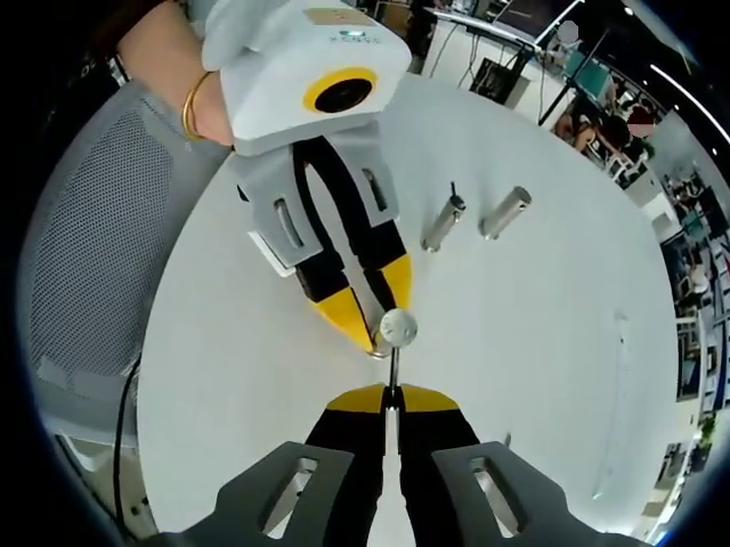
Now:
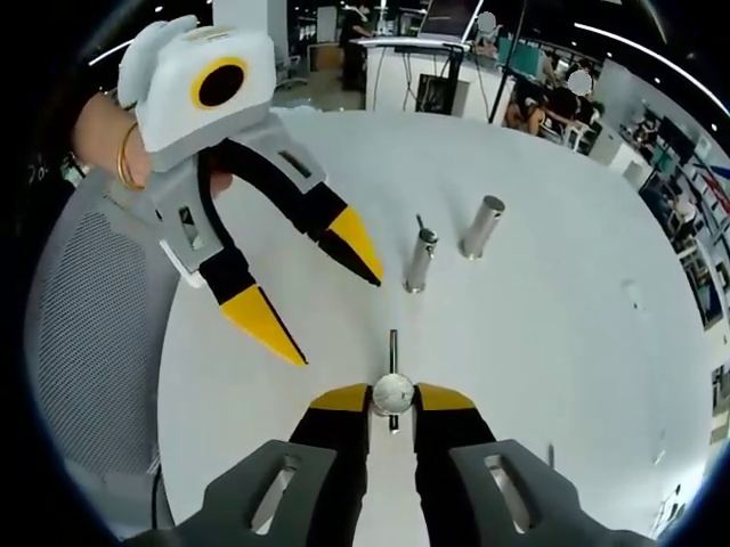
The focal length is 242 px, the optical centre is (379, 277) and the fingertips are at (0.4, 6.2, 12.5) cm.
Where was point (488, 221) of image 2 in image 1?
[512, 209]
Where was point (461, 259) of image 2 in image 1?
[478, 235]
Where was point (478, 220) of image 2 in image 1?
[504, 205]
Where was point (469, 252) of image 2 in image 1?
[486, 231]
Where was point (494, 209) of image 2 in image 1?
[521, 199]
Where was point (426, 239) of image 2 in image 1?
[455, 204]
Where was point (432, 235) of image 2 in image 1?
[462, 203]
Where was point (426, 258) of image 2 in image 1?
[450, 221]
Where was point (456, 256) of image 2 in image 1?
[474, 232]
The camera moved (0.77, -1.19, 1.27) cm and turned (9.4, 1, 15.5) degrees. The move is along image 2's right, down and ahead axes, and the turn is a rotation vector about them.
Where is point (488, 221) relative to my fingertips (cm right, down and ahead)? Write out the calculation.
Same point in image 1: (512, 209)
Lens distortion: too large to triangulate
Estimated depth ≈ 18.0 cm
Right of the camera ≈ 8.9 cm
Down from the camera ≈ -4.6 cm
From the fingertips = (right, down, depth) - fingertips = (8.9, -4.6, 18.0) - (0.4, 6.2, 12.5) = (8.5, -10.8, 5.5) cm
Between the fingers? no
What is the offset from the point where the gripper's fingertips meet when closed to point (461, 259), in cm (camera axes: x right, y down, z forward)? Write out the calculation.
Same point in image 1: (478, 235)
Lens distortion: small
Corrected for the turn = (478, 235) rotated by (-9.4, -1, -15.5) degrees = (462, 251)
Shift in y = 251 - 259 = -8 px, too small to triangulate
Estimated depth ≈ 22.0 cm
Right of the camera ≈ 7.8 cm
Down from the camera ≈ -1.8 cm
From the fingertips = (right, down, depth) - fingertips = (7.8, -1.8, 22.0) - (0.4, 6.2, 12.5) = (7.4, -8.0, 9.5) cm
Between the fingers? no
